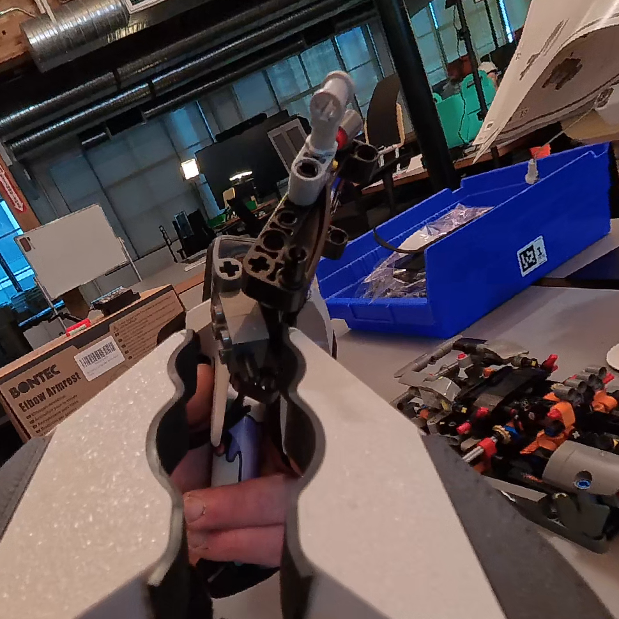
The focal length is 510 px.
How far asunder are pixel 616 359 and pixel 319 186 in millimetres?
372

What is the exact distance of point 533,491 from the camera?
0.291m

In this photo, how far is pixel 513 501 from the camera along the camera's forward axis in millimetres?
301

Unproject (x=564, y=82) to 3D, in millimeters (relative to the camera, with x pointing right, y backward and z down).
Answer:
(182, -445, -160)

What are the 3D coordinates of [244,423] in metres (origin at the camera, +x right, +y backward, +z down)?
(-0.032, -0.236, 0.056)

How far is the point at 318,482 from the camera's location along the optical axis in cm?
8.2

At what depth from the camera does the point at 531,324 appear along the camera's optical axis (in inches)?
20.98

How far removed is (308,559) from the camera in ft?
0.222

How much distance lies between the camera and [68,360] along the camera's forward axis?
0.654 m

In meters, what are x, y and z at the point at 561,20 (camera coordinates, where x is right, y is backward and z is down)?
(0.186, -0.469, -0.214)

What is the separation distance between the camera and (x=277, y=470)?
0.798 feet

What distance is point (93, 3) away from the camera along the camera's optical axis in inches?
169.13

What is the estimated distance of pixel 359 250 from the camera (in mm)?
743
